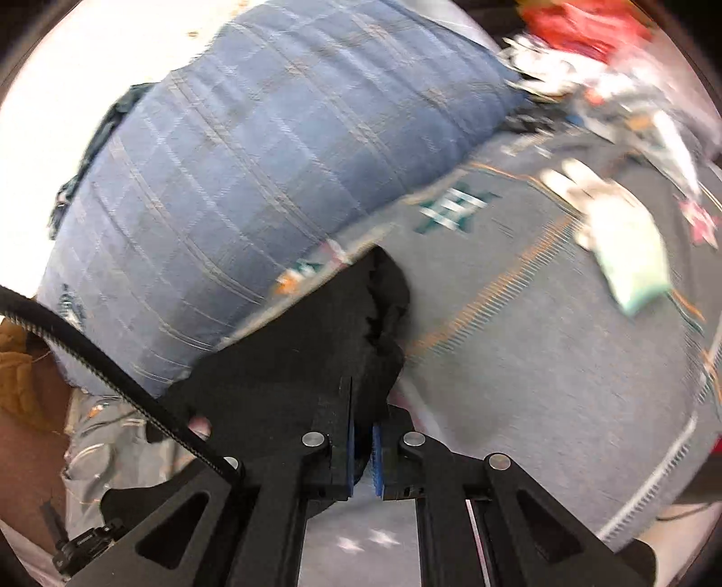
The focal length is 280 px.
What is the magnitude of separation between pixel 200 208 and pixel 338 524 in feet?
1.382

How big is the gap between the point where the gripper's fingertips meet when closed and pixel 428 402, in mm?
79

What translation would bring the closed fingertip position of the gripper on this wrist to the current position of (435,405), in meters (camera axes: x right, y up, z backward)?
(0.053, -0.028, -0.051)

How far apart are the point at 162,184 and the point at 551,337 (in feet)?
1.663

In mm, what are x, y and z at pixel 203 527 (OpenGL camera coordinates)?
(-35, -49, -41)

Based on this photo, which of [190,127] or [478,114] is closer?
[190,127]

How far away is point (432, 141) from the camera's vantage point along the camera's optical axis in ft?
1.125

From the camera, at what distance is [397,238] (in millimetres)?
306

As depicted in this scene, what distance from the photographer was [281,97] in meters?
0.291

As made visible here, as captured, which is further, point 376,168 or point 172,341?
point 172,341

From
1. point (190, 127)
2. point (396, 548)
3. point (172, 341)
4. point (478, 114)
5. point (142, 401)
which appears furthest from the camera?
point (172, 341)

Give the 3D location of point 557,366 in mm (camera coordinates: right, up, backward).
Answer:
(133, -36, -146)

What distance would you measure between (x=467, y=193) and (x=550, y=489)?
30.4cm

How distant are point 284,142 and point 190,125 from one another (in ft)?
0.517

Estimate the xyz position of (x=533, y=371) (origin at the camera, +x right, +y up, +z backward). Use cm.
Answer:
(11.6, -4.0, -15.4)

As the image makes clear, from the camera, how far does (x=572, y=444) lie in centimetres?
11.9

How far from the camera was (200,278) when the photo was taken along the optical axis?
1.276 ft

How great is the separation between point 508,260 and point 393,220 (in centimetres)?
17.1

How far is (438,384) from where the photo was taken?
18.7 centimetres

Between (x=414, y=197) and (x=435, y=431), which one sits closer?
(x=435, y=431)

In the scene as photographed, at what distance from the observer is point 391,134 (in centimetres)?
33.0

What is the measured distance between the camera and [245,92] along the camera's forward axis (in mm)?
280

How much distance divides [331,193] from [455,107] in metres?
0.238

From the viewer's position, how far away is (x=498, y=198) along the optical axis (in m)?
0.249

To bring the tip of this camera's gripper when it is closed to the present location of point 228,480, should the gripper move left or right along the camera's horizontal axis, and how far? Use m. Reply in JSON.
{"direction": "left", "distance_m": 0.035}

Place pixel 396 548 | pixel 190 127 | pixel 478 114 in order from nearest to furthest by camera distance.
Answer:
1. pixel 396 548
2. pixel 190 127
3. pixel 478 114

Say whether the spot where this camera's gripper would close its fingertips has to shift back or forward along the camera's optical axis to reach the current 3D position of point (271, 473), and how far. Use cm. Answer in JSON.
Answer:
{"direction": "back", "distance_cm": 6.6}
